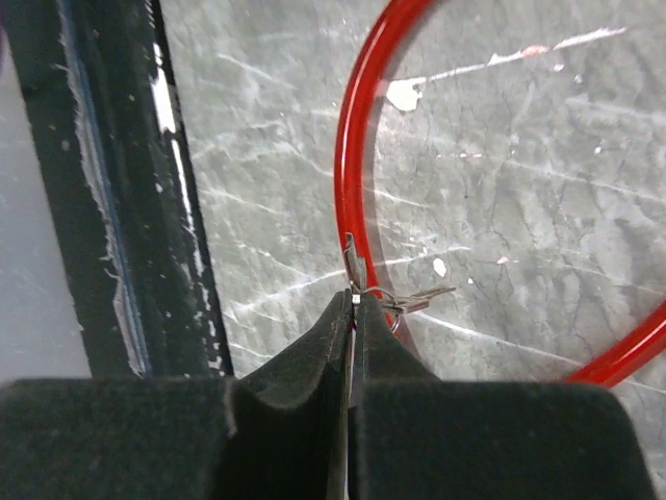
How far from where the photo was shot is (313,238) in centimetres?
23.6

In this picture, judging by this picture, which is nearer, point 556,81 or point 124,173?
point 556,81

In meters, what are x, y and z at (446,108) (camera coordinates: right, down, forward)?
(0.050, -0.062, 0.194)

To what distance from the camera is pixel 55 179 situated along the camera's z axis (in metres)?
0.312

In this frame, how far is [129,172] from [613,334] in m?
0.275

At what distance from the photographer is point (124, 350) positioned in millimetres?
310

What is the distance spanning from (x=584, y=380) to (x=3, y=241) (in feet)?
1.275

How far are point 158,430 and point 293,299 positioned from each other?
216mm

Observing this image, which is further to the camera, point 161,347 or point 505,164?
point 161,347

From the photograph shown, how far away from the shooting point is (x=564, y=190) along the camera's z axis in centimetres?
17.8

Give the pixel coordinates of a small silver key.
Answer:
(351, 279)

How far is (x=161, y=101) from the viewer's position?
265mm

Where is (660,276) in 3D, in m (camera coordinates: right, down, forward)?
(0.130, 0.011, 0.167)

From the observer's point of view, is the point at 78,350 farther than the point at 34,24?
Yes

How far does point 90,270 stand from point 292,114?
0.181 metres

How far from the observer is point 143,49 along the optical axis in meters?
0.265

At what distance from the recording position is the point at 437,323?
0.700 feet

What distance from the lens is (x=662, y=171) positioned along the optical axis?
0.161 meters
